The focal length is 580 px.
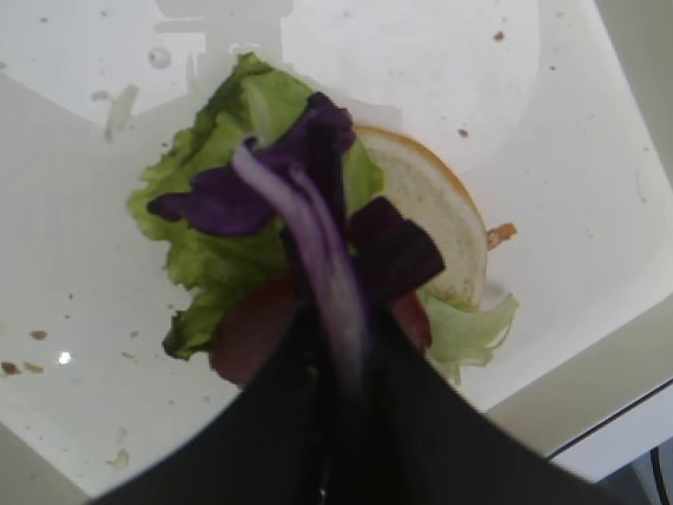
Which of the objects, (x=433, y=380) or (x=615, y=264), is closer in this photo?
(x=433, y=380)

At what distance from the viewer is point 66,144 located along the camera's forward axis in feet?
0.536

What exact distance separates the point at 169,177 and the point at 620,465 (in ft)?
0.739

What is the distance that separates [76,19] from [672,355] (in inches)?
8.59

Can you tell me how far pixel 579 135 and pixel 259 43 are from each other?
4.15 inches

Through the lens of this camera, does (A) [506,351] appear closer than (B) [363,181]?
No

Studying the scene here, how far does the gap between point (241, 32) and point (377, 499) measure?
12.2 cm

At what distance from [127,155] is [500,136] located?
0.114m

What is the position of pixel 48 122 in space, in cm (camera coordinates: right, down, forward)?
(-8.0, -3.6, 16.0)

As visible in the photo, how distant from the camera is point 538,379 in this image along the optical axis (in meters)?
0.225

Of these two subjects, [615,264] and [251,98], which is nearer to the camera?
[251,98]

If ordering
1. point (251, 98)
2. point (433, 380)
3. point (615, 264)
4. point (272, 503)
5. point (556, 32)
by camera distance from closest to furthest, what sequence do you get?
point (272, 503) < point (433, 380) < point (251, 98) < point (556, 32) < point (615, 264)

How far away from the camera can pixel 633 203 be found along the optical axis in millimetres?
199

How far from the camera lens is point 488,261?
0.655 ft

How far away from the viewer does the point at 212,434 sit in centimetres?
7.4

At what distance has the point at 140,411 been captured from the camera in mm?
204

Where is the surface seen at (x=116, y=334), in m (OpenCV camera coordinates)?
(-0.071, 0.026, 0.191)

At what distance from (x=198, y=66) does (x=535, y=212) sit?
0.387 feet

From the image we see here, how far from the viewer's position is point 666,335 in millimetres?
211

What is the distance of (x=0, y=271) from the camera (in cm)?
17.6

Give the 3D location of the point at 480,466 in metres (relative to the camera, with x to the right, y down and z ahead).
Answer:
(0.016, 0.023, 0.065)

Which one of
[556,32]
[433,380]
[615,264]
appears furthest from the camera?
[615,264]

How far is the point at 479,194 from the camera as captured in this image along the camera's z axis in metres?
0.189
